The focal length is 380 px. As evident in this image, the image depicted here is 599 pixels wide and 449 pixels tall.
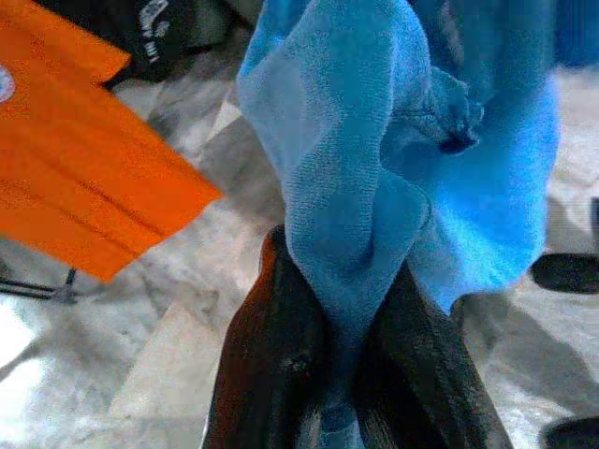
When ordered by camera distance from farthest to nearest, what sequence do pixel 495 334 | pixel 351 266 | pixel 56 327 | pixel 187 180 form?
1. pixel 56 327
2. pixel 187 180
3. pixel 495 334
4. pixel 351 266

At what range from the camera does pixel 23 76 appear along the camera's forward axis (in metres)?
0.608

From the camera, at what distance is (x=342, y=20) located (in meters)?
0.069

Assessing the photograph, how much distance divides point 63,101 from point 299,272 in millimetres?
753

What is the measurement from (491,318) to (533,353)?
0.080 m

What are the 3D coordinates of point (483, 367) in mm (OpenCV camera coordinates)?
(310, 248, 648)

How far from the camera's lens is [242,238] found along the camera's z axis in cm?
90.2

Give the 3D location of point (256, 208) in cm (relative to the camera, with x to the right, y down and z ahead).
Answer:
(-11.1, -3.7, 91.8)

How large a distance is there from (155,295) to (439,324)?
3.267 ft

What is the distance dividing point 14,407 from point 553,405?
1.305 metres

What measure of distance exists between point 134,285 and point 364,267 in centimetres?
105.4

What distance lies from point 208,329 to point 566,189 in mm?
784

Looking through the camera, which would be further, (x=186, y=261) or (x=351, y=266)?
(x=186, y=261)

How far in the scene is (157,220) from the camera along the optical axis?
0.851 meters

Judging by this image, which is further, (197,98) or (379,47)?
(197,98)

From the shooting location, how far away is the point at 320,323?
0.202 feet

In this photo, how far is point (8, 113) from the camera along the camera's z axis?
2.025 feet

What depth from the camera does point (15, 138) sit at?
637 millimetres

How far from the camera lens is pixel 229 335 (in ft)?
0.206

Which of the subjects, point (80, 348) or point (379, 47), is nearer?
point (379, 47)

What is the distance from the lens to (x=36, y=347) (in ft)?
3.598

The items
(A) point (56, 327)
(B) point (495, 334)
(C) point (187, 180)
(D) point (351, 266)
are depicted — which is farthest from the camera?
(A) point (56, 327)

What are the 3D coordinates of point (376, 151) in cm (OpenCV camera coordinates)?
(1.3, -1.3, 6.7)
